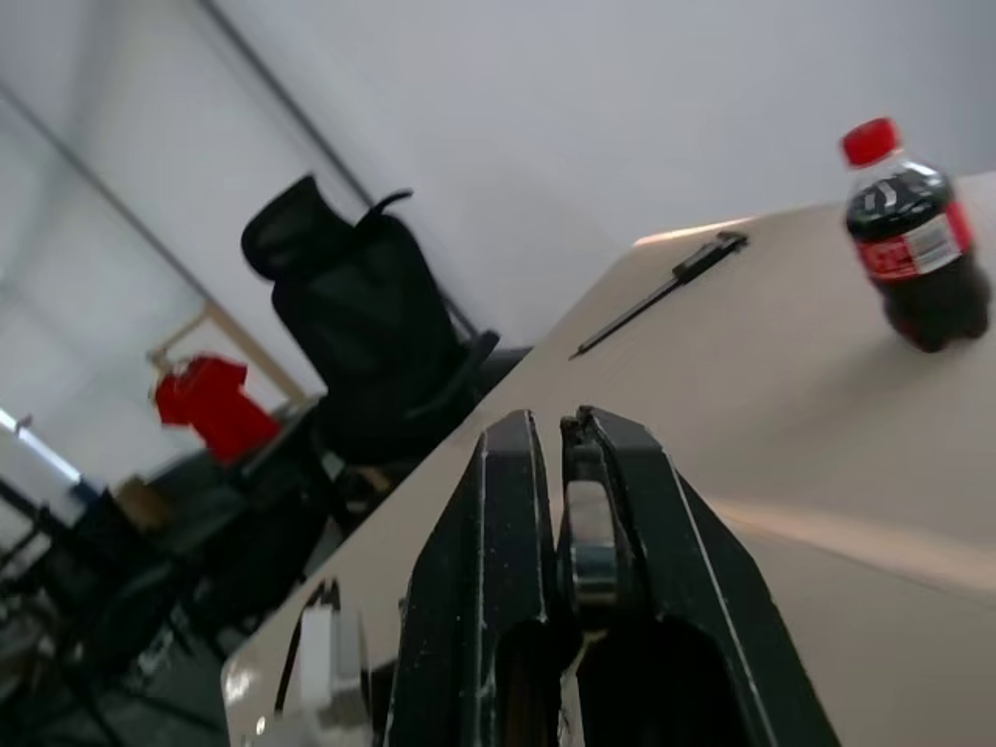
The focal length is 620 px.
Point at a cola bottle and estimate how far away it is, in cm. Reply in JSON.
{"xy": [908, 226], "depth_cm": 34.8}
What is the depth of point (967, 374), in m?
0.366
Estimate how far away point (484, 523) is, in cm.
6.8
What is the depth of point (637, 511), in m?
0.068
